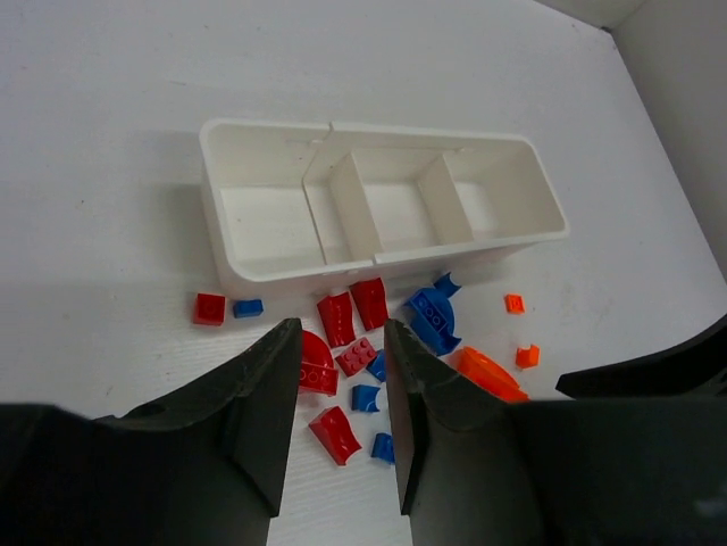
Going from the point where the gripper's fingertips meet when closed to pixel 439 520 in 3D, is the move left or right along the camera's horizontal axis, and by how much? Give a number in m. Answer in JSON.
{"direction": "right", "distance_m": 0.017}

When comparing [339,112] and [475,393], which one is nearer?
[475,393]

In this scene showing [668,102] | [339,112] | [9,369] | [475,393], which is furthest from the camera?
[668,102]

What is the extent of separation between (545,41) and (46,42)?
59.3cm

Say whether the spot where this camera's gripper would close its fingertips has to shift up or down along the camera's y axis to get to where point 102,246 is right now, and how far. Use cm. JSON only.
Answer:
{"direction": "up", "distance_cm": 3.5}

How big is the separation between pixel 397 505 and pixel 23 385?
21.8 centimetres

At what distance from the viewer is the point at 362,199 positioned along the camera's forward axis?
0.304 metres

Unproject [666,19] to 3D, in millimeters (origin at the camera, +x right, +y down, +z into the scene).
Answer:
(485, -419, 711)

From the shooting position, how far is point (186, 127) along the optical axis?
0.305 meters

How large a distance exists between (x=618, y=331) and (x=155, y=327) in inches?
17.04

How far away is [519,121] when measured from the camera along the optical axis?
0.508 meters

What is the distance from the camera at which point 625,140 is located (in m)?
0.622

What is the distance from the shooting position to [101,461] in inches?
1.71

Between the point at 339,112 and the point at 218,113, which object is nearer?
the point at 218,113

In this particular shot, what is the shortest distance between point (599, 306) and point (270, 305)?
1.132 feet

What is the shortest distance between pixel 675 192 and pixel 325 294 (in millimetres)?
598

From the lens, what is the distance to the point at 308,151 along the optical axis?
29.7 cm

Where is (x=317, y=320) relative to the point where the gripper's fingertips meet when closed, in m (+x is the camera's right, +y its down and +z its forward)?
(-0.027, 0.011, 0.150)

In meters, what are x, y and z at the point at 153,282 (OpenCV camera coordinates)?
(-0.124, 0.002, 0.259)

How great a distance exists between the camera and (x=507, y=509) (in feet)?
0.141

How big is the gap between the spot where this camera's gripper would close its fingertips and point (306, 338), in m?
0.134

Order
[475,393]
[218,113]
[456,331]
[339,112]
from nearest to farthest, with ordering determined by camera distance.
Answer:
[475,393]
[218,113]
[456,331]
[339,112]

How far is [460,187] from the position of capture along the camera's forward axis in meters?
0.412

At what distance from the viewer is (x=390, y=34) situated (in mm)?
451

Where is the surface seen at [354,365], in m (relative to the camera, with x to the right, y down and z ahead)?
(-0.007, 0.056, 0.289)

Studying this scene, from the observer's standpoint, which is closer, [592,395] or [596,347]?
[592,395]

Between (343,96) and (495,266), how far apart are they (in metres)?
0.203
